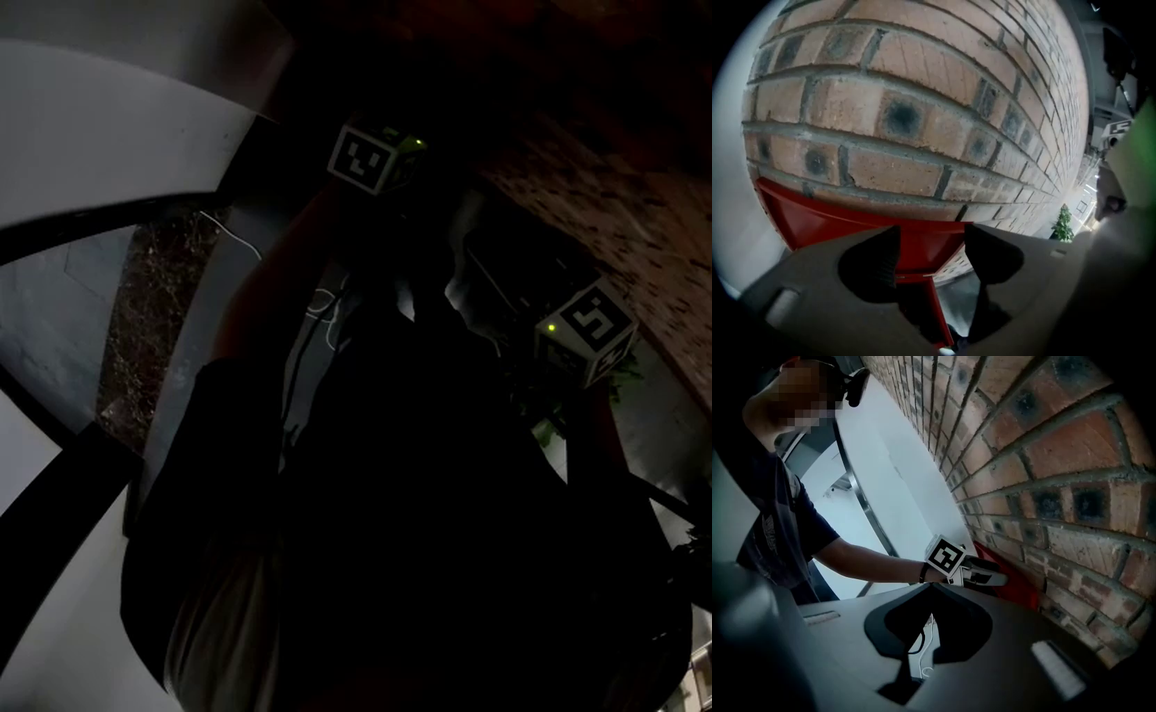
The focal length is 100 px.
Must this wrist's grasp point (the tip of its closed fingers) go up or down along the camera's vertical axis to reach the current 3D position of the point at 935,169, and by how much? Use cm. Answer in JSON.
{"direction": "up", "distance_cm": 6.0}

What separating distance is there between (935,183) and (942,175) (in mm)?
15

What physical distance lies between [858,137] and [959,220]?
208mm

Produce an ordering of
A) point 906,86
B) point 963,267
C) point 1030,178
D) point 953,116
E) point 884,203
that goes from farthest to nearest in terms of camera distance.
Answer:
point 963,267 > point 1030,178 > point 884,203 > point 953,116 > point 906,86

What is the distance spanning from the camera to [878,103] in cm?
7.9

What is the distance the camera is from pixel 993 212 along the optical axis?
0.231 m

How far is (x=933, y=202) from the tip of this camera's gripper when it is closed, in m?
0.045

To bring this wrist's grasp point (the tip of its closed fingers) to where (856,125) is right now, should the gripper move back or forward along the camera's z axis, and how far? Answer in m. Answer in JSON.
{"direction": "back", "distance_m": 0.029}

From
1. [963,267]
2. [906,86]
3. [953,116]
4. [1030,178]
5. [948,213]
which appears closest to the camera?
[906,86]

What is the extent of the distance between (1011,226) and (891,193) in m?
0.480

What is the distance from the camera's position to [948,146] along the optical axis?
12.0 centimetres

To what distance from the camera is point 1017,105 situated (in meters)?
0.121

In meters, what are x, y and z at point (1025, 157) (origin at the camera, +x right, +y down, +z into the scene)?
(0.192, -0.037, 0.181)

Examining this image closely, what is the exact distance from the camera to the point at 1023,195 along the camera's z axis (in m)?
0.260

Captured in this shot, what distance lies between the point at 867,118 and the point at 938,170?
9.6cm

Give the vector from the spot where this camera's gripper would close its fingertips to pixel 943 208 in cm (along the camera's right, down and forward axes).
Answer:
(0.6, 0.1, 5.5)

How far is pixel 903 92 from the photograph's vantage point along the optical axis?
0.081m

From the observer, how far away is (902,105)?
8.6cm

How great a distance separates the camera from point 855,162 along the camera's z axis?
9.5cm

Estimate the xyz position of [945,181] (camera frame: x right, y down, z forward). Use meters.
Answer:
(0.016, 0.010, 0.142)

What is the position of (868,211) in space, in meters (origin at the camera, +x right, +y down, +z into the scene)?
(-0.090, 0.050, 0.125)

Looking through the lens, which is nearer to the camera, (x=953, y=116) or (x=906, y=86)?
(x=906, y=86)

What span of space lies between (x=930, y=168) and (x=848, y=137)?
0.095 meters

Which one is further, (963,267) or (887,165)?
(963,267)

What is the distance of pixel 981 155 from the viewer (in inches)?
5.53

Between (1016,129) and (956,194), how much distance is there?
147 mm

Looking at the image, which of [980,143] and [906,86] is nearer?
[906,86]
